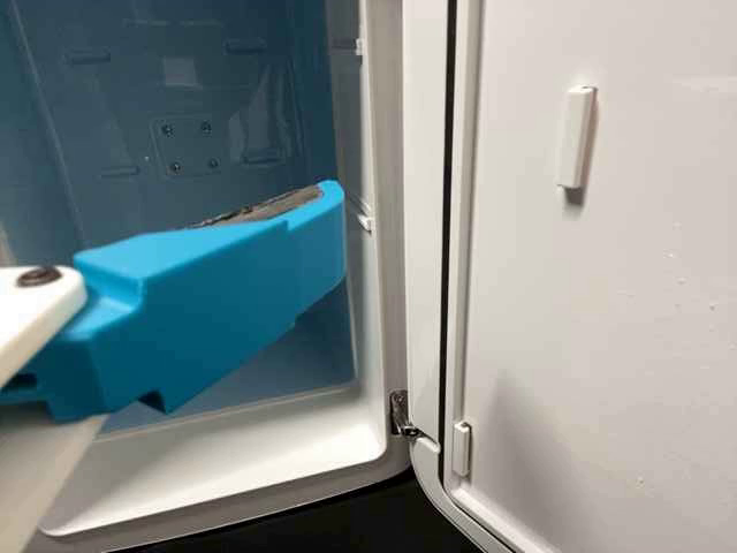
Query: Which of these two is further from the camera: point (89, 198), point (462, 333)? Tell me briefly.
Result: Point (89, 198), I'd say.
Query: Which of these two is further from the camera: point (196, 183), point (554, 20)? Tell me briefly.
Result: Point (196, 183), I'd say.
Query: Which of these two is further from the camera: point (242, 531), point (571, 254)? Tell me briefly.
Result: Point (242, 531), I'd say.
Query: Quick one: depth of point (308, 144)? Answer in a sentence.
Result: The depth is 432 mm.
Query: What distance separates point (242, 531) from point (462, 333)? Tell me briefly.
Result: ~197 mm
Query: If I drew a straight line from point (308, 144) to point (89, 198), how long would it be? Tell me briefly.
Result: 183 mm
